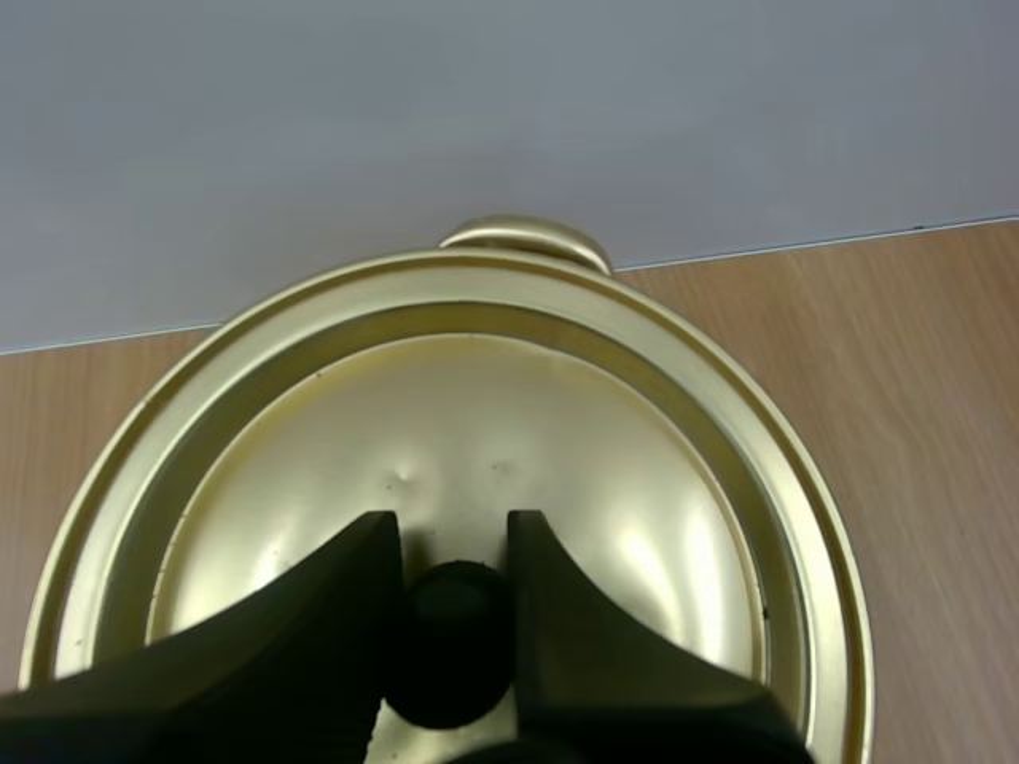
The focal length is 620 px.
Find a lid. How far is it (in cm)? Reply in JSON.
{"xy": [462, 382], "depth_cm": 14.9}
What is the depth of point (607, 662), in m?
0.06
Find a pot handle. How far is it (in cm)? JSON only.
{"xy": [503, 231], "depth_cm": 15.0}
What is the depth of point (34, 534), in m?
0.22
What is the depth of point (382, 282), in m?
0.15
